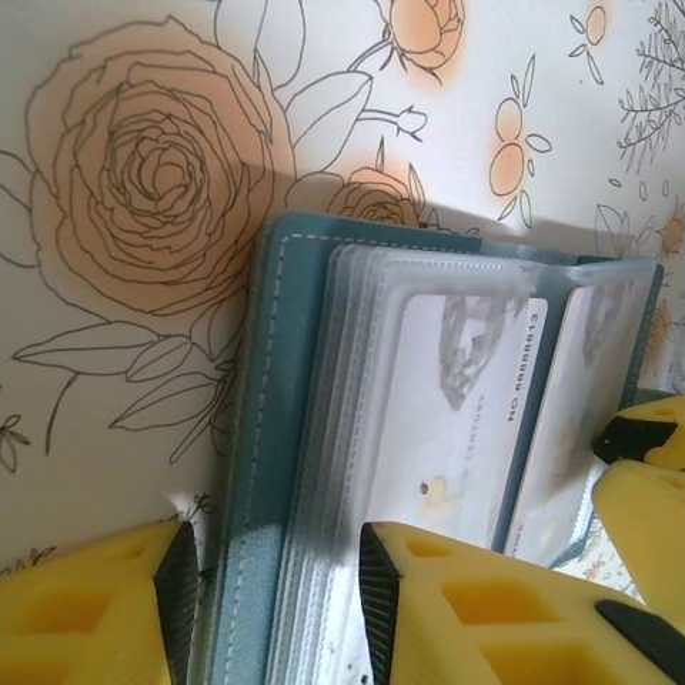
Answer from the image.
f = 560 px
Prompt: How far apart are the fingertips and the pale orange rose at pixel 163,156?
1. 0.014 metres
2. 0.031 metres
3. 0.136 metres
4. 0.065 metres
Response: 4

